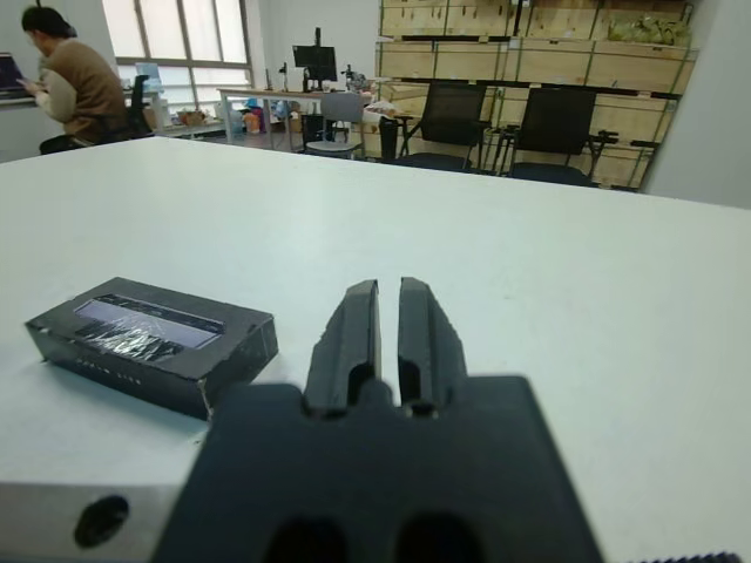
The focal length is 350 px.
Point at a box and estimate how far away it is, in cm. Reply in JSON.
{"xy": [170, 348], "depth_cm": 16.7}
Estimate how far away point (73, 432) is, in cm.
15.0
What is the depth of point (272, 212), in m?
0.431
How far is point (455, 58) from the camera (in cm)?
305.8
